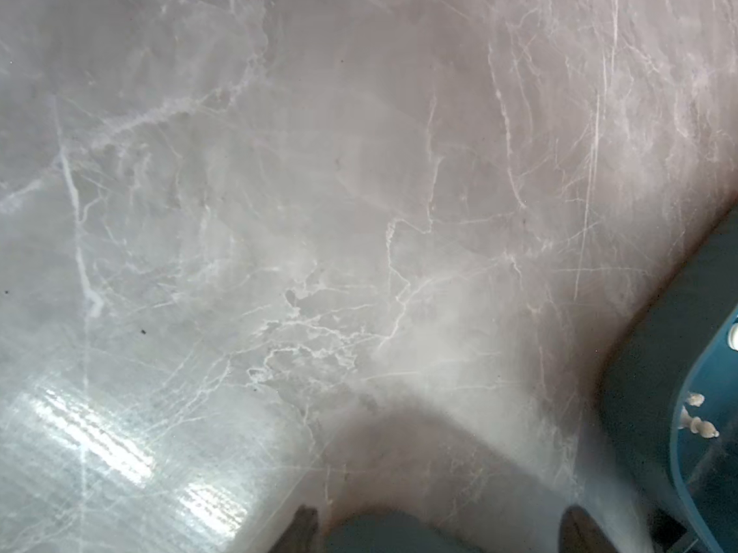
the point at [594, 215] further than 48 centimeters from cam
Nope

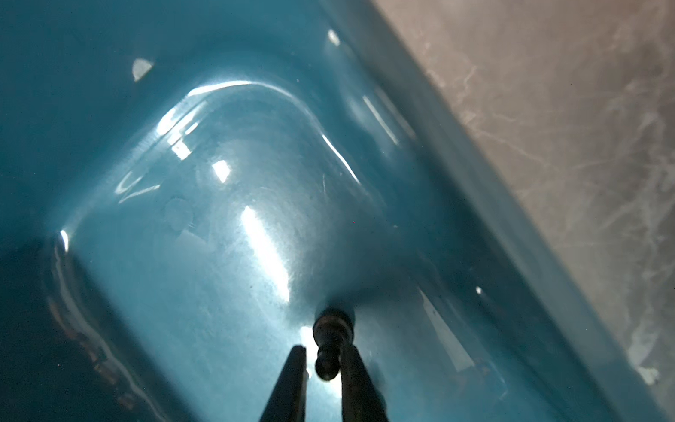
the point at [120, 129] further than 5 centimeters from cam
Yep

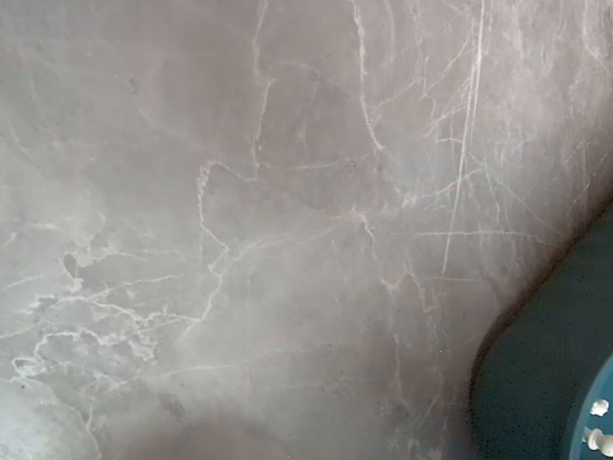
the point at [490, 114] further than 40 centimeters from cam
Nope

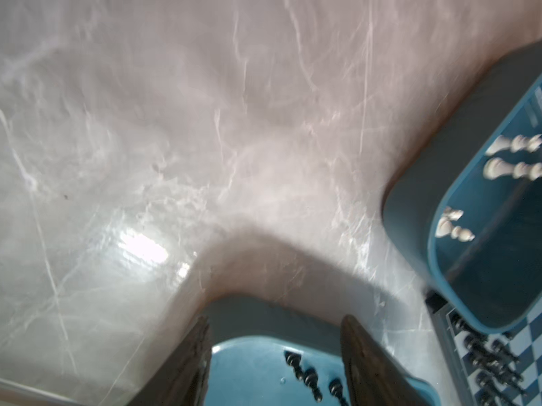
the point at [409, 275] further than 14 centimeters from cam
Yep

